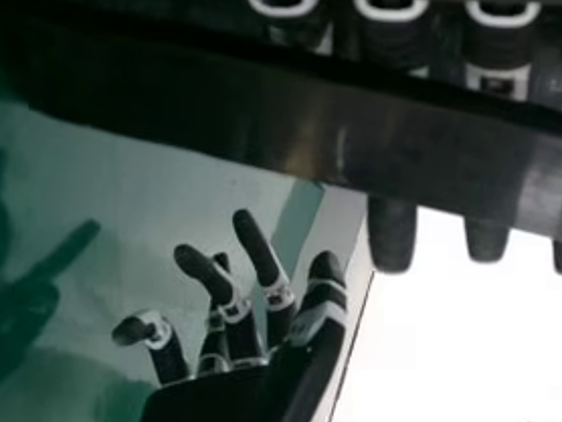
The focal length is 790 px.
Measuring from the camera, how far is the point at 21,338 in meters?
0.304

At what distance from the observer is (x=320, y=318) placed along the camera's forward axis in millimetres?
311

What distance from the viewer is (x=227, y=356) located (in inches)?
14.27

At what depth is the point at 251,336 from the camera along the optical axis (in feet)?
1.180

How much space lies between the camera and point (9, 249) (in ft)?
0.936

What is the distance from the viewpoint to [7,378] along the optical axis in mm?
301

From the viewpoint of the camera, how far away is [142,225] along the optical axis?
1.289 feet

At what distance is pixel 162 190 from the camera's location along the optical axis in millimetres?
410

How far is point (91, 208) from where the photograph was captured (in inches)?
13.36
